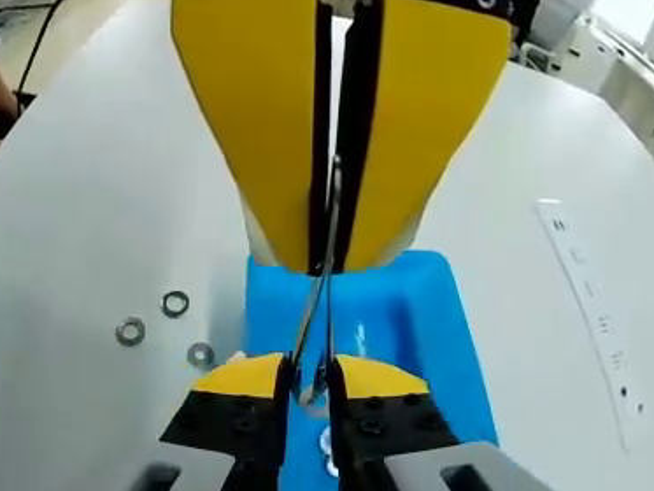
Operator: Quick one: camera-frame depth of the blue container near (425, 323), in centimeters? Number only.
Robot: 23.4
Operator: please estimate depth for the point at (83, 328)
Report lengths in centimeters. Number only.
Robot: 19.3
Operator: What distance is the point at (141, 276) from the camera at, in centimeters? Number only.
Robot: 22.6
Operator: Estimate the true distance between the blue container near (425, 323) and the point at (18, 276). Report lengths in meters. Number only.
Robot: 0.283
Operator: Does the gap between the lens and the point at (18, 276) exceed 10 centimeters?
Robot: yes
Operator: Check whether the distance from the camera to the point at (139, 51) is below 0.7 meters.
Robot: yes
